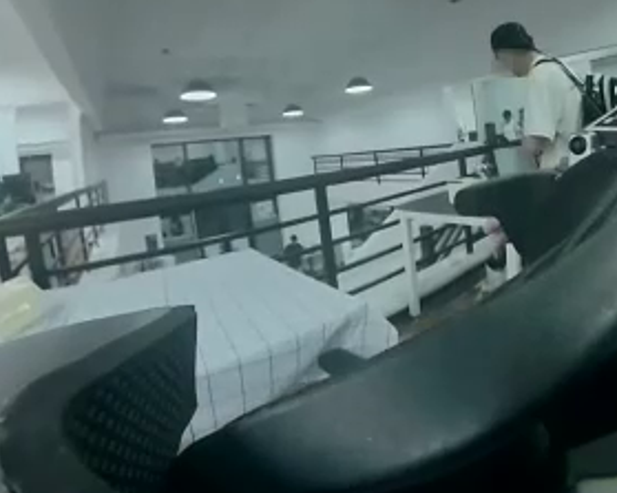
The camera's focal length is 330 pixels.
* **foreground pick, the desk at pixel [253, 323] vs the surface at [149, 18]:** the desk at pixel [253, 323]
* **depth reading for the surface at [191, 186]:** 19.4 feet
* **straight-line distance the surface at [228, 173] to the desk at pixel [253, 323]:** 17.8 feet
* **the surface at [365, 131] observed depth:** 18.8 feet
